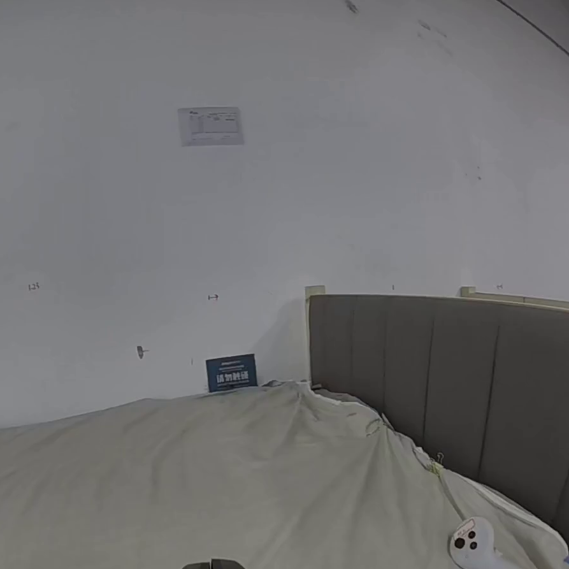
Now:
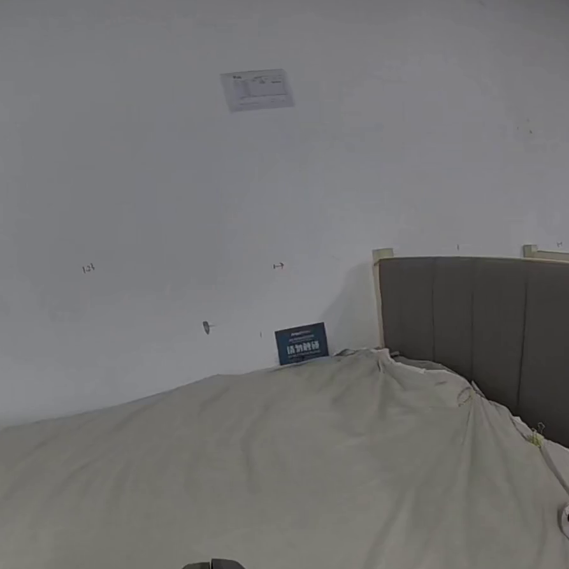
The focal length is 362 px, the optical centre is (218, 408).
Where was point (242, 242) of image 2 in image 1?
[180, 272]
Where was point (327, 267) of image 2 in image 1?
[261, 300]
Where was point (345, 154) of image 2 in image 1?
[288, 193]
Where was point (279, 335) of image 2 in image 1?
[210, 364]
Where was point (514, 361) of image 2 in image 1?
[420, 394]
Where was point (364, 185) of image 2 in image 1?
[304, 223]
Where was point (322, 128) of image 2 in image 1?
[269, 167]
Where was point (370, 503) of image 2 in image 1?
[258, 521]
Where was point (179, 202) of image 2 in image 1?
[124, 230]
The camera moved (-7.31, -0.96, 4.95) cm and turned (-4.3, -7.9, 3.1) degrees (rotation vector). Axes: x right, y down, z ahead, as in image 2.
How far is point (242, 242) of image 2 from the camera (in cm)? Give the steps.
In image 1: (180, 272)
Lens distortion: too large to triangulate
Depth by eye ≈ 108.0 cm
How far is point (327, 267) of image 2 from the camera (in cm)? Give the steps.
In image 1: (261, 300)
Lens distortion: too large to triangulate
Depth by eye ≈ 112.1 cm
